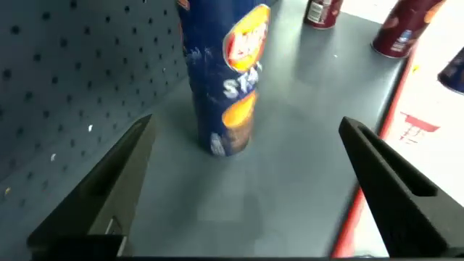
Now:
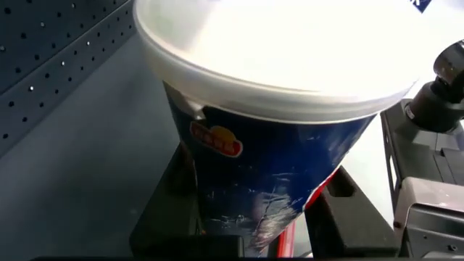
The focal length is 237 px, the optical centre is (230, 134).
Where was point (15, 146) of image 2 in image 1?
[180, 85]
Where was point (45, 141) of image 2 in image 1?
hidden
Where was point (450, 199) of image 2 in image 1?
out of view
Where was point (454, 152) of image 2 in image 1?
out of view
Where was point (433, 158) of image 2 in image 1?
out of view
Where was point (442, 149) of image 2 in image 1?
out of view
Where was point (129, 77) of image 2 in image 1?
hidden
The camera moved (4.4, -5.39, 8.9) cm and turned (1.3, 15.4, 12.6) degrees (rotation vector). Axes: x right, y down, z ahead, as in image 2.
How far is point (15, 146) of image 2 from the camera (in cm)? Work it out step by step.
Same point in image 1: (180, 85)
Lens distortion: small
Corrected for the turn = (180, 85) rotated by (-1.3, -15.4, -12.6) degrees = (98, 106)
Shift in x = 98 - 15 = 83 px
Pixels from centre = 98 - 230 = -132 px
Depth = (focal length * move right - pixels from centre * move ahead) / shift = (237 * 4.4 - (-132) * 8.9) / 83 = (1042.8 - (-1174.8)) / 83 = 2217.6 / 83 = 26.7 cm
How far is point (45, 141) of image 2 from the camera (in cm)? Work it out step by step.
Same point in image 1: hidden, so can't triangulate
Estimated depth ≈ 26.7 cm
